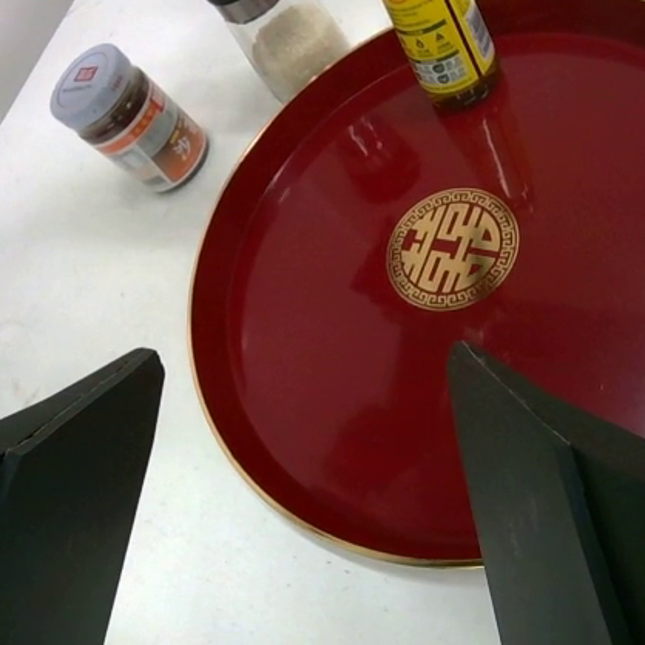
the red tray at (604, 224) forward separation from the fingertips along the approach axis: 11.5cm.
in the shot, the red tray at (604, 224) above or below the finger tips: Above.
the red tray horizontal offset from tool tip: Right 13.4cm.
